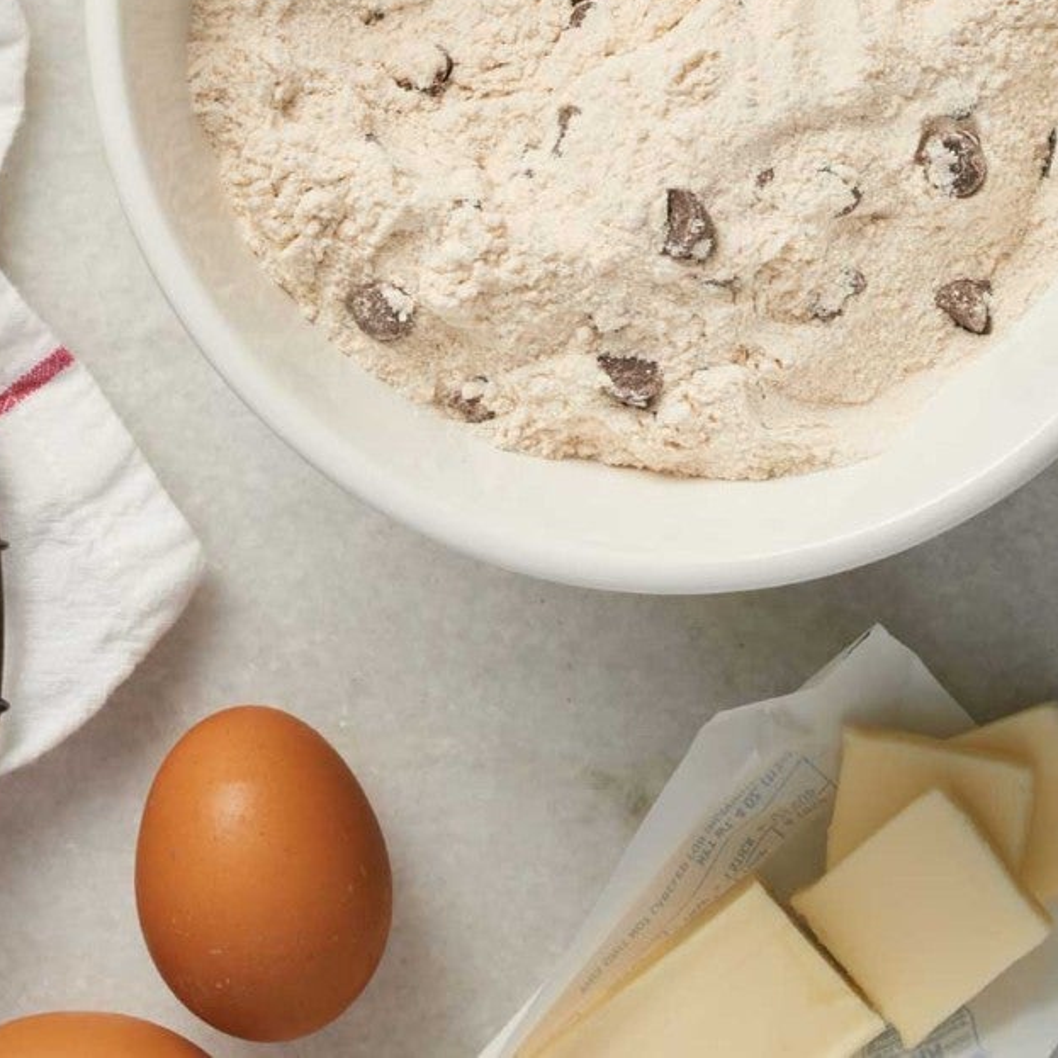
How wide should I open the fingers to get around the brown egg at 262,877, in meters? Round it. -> 0.04
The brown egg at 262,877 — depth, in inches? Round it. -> 17
